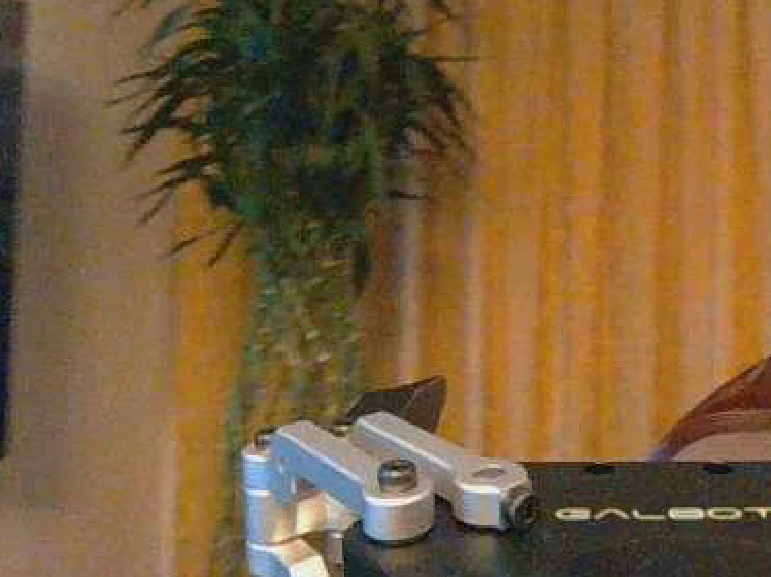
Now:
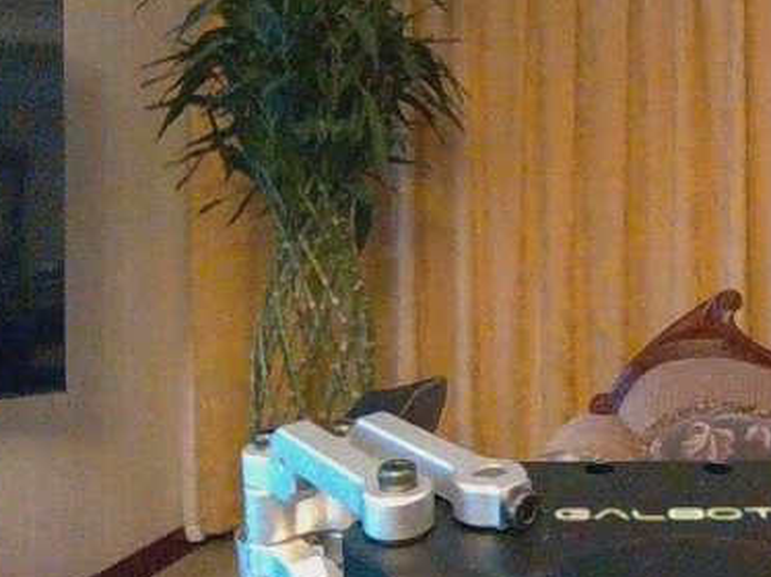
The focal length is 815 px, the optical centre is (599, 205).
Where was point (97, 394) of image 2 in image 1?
[57, 455]
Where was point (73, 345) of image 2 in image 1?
[30, 399]
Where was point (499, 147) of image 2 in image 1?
[518, 182]
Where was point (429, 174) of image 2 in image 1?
[439, 210]
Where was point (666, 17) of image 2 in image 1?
[707, 40]
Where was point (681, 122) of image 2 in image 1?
[722, 157]
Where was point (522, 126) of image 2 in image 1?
[544, 159]
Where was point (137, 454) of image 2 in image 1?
[102, 523]
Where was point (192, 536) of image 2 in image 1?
out of view
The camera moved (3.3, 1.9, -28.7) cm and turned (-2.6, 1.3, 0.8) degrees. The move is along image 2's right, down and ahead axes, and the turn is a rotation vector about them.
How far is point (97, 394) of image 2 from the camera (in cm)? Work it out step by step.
Same point in image 1: (57, 455)
Lens distortion: small
With the camera's turn undone = (57, 455) rotated by (2.6, -1.3, -0.8) degrees = (41, 426)
Disparity in x = 41 - 97 = -56 px
Pixels from centre = 41 - 599 = -558 px
Depth = (focal length * move right - pixels from centre * move ahead) / disparity = (815 * 3.3 - (-558) * (-28.7)) / (-56) = (2689.5 - 16014.6) / (-56) = -13325.1 / (-56) = 237.9 cm
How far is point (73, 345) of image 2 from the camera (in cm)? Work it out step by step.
Same point in image 1: (30, 399)
Lens distortion: small
With the camera's turn undone = (30, 399) rotated by (2.6, -1.3, -0.8) degrees = (10, 371)
Disparity in x = 10 - 73 = -63 px
Pixels from centre = 10 - 599 = -589 px
Depth = (focal length * move right - pixels from centre * move ahead) / disparity = (815 * 3.3 - (-589) * (-28.7)) / (-63) = (2689.5 - 16904.3) / (-63) = -14214.8 / (-63) = 225.6 cm
